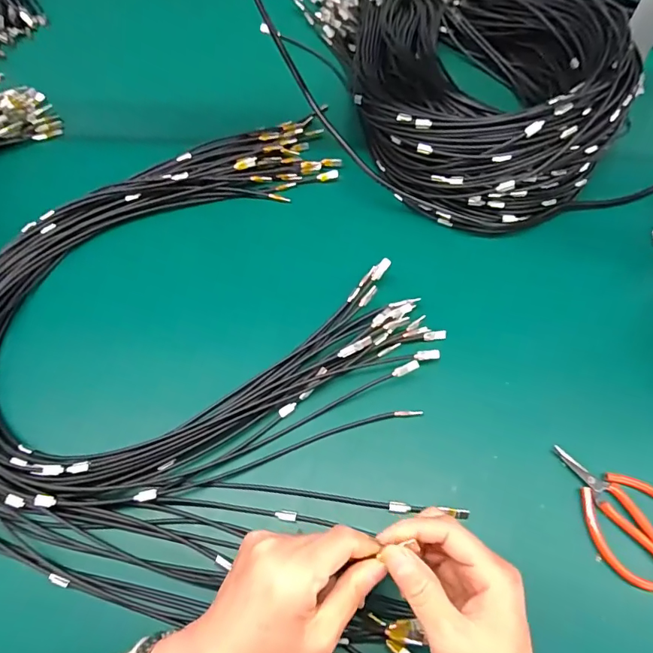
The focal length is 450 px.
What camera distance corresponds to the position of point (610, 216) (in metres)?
0.507

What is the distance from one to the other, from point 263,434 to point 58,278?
30.2 cm

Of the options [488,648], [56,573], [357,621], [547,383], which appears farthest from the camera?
[547,383]

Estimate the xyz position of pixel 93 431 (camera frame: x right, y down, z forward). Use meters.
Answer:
(-0.262, 0.119, 0.494)

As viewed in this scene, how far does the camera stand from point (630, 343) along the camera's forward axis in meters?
0.438

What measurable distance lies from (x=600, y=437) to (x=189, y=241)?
19.17 inches

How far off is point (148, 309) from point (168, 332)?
3.9cm

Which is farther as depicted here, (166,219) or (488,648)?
(166,219)

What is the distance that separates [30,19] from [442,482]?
955 mm

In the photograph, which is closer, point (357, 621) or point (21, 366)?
point (357, 621)

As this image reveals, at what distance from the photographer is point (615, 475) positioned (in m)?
0.364

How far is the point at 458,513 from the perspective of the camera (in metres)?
0.351

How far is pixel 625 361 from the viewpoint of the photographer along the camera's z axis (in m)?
0.425

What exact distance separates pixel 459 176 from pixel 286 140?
22.6 centimetres

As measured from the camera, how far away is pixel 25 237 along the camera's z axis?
0.492 m

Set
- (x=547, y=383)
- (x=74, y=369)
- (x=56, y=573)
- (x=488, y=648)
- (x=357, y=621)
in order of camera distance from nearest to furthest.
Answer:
(x=488, y=648)
(x=357, y=621)
(x=56, y=573)
(x=547, y=383)
(x=74, y=369)

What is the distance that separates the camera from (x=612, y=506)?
1.156ft

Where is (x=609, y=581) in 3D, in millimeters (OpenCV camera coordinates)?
(214, 194, 334)

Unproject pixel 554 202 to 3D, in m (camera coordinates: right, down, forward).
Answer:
(0.244, -0.132, 0.488)

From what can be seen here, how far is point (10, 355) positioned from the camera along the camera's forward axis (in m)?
0.449

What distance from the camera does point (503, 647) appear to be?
0.727 ft

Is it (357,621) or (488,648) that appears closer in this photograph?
(488,648)

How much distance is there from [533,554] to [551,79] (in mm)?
567
